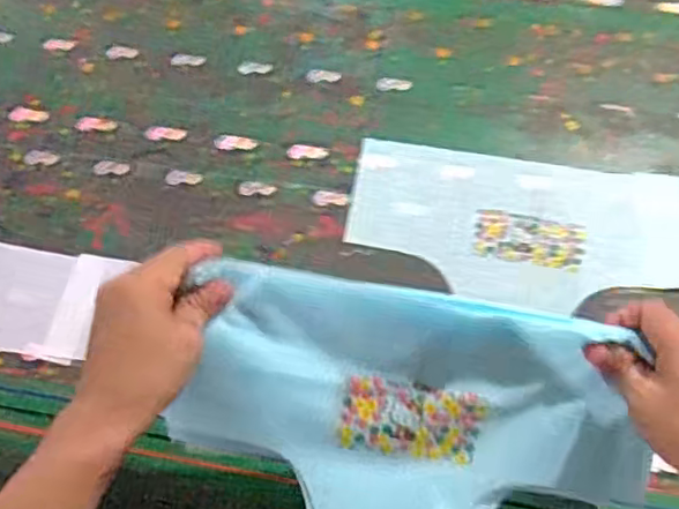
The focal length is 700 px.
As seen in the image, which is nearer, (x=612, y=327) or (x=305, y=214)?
(x=612, y=327)

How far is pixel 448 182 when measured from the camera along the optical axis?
2.279 ft

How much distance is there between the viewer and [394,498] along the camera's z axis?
499 mm

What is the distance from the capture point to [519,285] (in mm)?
652

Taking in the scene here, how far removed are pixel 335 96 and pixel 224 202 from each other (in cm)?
17.3

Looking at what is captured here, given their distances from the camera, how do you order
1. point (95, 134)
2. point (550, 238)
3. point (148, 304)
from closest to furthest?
point (148, 304), point (550, 238), point (95, 134)

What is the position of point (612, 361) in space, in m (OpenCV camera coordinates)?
(0.185, 0.073, 0.481)

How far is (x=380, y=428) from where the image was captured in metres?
0.50

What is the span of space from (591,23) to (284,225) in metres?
0.42

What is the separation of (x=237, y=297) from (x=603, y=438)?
274 millimetres

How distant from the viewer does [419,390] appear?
19.49 inches

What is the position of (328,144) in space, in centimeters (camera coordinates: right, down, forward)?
(-1.1, -11.3, 72.8)

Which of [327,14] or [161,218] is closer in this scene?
[161,218]

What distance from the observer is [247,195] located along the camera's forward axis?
0.70 metres

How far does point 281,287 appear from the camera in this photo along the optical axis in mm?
483

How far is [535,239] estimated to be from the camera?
0.67 metres

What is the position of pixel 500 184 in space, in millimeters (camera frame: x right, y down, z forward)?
(157, -69, 693)

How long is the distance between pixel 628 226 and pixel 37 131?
1.995ft

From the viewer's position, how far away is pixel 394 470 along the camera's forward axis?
499mm

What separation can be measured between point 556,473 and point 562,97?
0.41 metres

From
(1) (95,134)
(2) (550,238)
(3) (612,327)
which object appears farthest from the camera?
(1) (95,134)

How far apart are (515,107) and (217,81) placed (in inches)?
12.56

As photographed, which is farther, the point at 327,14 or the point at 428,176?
the point at 327,14
